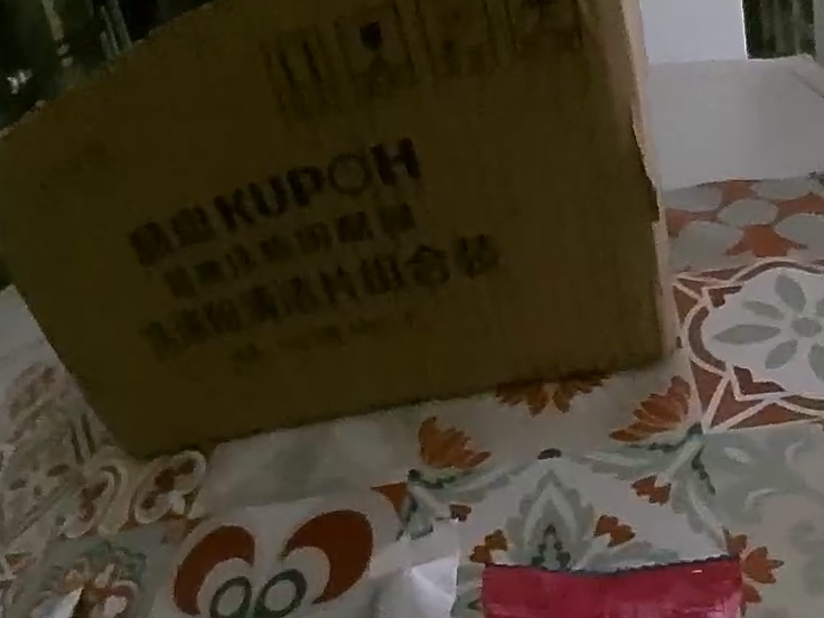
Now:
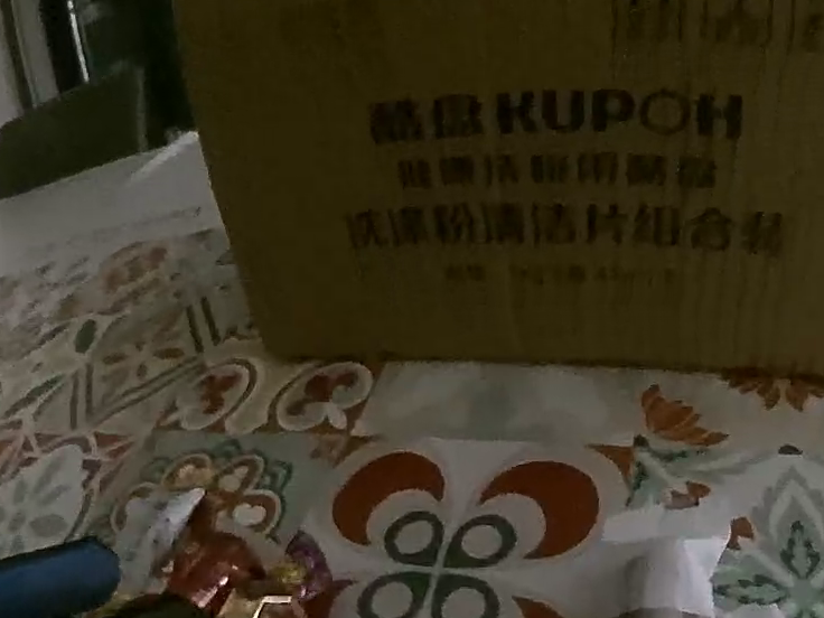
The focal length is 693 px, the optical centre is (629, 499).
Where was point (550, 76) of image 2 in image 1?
[248, 171]
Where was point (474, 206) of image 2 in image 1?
[232, 297]
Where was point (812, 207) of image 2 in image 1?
[511, 218]
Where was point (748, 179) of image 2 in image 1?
[443, 210]
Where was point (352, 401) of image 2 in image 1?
[190, 487]
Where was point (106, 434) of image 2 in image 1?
[14, 555]
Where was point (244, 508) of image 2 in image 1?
[112, 600]
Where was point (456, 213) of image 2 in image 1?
[221, 306]
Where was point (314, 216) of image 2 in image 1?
[118, 336]
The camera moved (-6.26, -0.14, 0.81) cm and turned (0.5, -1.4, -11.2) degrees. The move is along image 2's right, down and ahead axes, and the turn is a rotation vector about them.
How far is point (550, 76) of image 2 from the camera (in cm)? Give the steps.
Same point in image 1: (248, 171)
Lens distortion: too large to triangulate
Estimated depth ≈ 15.2 cm
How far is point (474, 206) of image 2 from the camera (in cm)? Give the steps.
Same point in image 1: (232, 297)
Lens distortion: too large to triangulate
Estimated depth ≈ 18.3 cm
